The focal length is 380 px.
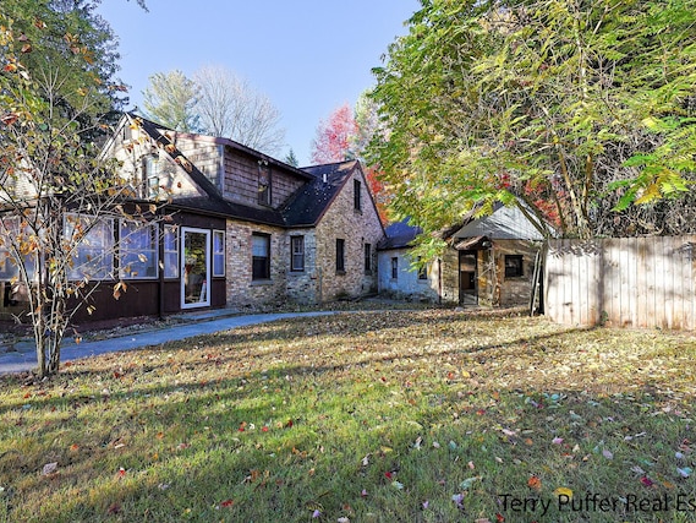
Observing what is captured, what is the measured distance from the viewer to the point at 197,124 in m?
28.0

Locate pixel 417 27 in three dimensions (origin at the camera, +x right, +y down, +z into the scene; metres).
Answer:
(1.36, -4.55, 7.29)

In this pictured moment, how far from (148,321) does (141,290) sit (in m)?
0.78

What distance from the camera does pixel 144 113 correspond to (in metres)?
26.9

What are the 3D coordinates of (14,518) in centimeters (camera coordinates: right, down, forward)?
(-185, 142, 211)

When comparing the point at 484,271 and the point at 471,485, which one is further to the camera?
the point at 484,271

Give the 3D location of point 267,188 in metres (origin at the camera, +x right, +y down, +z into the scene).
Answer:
(-3.19, -2.91, 14.93)

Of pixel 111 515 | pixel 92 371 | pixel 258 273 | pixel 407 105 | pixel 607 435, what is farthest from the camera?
pixel 258 273

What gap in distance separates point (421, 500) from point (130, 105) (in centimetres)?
2657

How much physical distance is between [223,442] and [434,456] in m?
1.64

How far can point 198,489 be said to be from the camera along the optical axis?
2374 millimetres

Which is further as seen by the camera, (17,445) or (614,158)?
(614,158)

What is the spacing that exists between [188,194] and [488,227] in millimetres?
10916

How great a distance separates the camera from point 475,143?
8.29m

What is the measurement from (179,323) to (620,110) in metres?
9.73

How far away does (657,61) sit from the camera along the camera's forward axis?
5.91 m

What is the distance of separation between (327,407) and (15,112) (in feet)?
14.4

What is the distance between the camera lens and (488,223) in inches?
573

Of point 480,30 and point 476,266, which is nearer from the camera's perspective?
point 480,30

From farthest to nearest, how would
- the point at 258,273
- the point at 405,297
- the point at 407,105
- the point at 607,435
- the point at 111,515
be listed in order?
the point at 405,297
the point at 258,273
the point at 407,105
the point at 607,435
the point at 111,515

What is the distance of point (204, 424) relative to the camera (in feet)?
11.0

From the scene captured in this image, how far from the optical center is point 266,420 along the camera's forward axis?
341 centimetres

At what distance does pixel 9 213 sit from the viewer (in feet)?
26.4
